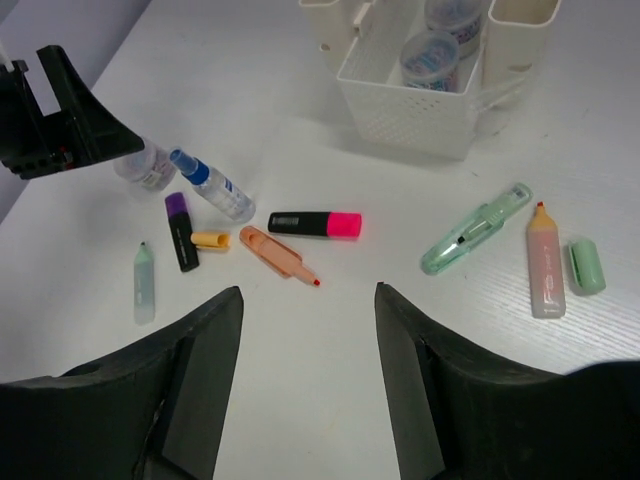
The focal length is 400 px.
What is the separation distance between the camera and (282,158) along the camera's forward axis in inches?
18.91

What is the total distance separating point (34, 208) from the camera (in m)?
0.605

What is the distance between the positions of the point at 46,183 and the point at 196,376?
671 millimetres

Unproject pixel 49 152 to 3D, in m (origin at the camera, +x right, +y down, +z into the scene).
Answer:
(-0.238, -0.079, 0.341)

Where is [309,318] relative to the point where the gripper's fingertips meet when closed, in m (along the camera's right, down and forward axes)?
(-0.007, 0.057, 0.250)

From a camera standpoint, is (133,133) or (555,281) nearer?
(555,281)

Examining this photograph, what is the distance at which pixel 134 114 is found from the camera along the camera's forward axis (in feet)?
1.980

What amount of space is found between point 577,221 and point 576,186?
0.035 m

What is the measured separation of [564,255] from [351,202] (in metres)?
0.207

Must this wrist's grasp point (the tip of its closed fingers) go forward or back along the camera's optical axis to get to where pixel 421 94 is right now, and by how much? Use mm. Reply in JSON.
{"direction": "forward", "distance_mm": 184}

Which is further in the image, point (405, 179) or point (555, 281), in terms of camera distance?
point (405, 179)

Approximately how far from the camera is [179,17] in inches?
25.74

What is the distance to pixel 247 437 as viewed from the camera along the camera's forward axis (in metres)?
0.378

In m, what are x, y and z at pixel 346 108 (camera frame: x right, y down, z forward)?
(0.029, -0.161, 0.474)

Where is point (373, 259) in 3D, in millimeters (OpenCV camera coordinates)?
(52, 17, 398)

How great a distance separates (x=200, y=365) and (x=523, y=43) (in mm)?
320

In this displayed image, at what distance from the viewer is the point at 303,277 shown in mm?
408

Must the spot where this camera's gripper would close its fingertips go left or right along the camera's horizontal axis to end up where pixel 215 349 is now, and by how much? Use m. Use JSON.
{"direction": "left", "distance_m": 0.025}

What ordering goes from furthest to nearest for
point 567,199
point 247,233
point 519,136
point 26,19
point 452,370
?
1. point 26,19
2. point 247,233
3. point 519,136
4. point 567,199
5. point 452,370

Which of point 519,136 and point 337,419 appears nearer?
point 337,419

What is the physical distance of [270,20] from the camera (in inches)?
22.70

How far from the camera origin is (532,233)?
35.0 cm

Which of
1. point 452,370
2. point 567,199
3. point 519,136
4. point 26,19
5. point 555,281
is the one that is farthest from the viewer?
point 26,19

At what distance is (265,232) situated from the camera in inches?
17.73

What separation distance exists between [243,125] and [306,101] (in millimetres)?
90

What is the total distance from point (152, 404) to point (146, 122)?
60.3cm

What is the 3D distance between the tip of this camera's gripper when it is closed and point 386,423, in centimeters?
24.6
